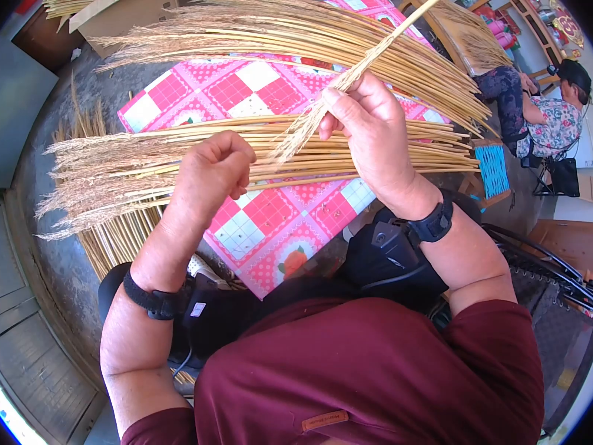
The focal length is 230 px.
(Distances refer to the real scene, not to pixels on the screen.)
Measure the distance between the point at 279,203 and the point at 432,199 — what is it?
24.1cm

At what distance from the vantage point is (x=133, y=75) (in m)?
0.555

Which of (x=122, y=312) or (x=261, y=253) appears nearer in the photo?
(x=122, y=312)

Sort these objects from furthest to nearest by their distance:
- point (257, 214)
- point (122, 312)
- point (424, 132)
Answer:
point (424, 132)
point (257, 214)
point (122, 312)

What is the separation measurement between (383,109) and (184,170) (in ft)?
0.615

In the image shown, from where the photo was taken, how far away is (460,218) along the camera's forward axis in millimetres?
213

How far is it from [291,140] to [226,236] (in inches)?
8.40

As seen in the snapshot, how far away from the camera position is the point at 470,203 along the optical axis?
295 millimetres

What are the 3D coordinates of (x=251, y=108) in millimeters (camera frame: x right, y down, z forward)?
(-78, -198, 358)

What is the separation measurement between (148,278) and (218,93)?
327 mm

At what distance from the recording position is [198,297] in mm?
241

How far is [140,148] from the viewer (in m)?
0.299

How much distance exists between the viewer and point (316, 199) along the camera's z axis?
388mm

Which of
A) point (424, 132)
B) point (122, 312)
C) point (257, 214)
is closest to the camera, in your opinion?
point (122, 312)

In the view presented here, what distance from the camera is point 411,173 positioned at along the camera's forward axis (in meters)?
0.196

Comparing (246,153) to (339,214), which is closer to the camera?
(246,153)

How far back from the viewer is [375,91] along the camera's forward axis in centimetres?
16.4

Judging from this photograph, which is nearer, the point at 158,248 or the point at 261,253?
the point at 158,248

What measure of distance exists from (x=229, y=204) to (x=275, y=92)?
0.714 feet

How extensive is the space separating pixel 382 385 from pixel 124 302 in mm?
265

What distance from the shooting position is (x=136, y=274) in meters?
0.183

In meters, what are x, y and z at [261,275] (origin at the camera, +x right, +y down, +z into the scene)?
(-0.059, 0.089, 0.375)

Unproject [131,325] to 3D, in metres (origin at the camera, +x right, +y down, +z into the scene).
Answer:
(-0.176, 0.110, 0.178)
